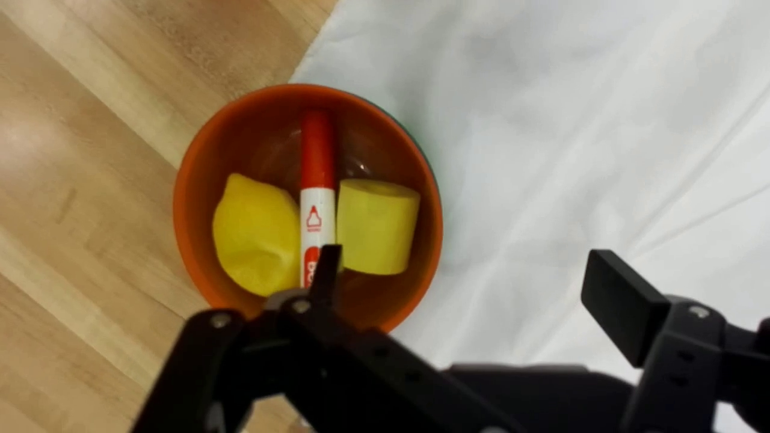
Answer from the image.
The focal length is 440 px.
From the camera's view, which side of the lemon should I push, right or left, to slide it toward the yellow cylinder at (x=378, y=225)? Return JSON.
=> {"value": "left"}
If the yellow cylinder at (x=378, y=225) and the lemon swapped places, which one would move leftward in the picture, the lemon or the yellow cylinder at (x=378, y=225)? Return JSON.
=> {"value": "the yellow cylinder"}
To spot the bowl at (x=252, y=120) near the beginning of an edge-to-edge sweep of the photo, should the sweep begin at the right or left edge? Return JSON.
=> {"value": "left"}
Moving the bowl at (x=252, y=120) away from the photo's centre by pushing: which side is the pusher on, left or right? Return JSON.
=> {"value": "right"}
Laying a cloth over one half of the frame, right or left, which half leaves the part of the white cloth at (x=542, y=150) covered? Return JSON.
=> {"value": "right"}
